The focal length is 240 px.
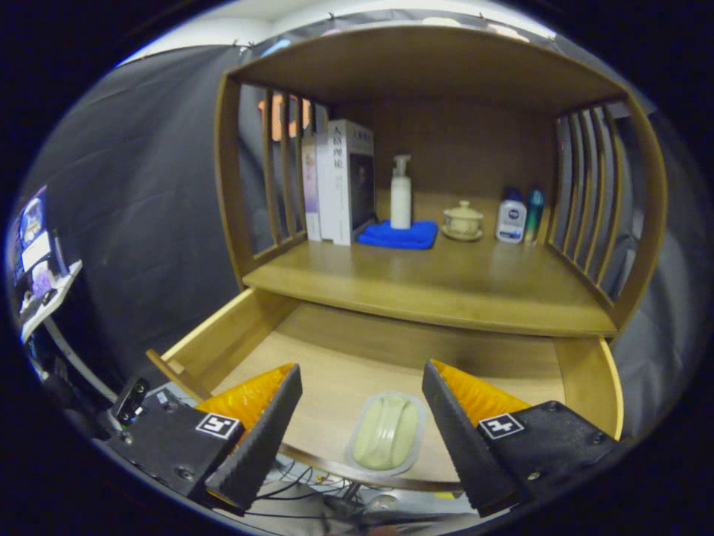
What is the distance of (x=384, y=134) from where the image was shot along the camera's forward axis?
1.532 ft

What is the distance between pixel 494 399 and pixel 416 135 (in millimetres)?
551

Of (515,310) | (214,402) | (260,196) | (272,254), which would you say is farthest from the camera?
(260,196)

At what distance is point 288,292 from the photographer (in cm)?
29.9

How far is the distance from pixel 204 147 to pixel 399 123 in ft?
3.090

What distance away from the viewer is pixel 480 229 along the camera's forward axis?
49.4 cm

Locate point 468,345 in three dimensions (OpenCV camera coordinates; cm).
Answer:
(17.0, 13.5, 31.9)

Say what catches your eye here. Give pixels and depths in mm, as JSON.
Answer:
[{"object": "countertop", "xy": [435, 286], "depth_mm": 289}, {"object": "pale soap dish", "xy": [387, 433], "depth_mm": 197}]

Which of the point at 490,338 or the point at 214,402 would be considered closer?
the point at 214,402

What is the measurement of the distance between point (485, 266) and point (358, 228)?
25.2cm

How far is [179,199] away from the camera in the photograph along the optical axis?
808mm

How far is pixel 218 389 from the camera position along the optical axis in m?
0.250

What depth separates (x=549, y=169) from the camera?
1.163 ft

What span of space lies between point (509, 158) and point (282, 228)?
509mm

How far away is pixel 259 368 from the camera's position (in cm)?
29.8

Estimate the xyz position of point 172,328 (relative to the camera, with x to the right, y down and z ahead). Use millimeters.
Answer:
(-973, 357, 934)

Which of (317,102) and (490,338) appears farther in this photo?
(317,102)

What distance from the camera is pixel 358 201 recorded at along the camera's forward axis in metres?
0.455
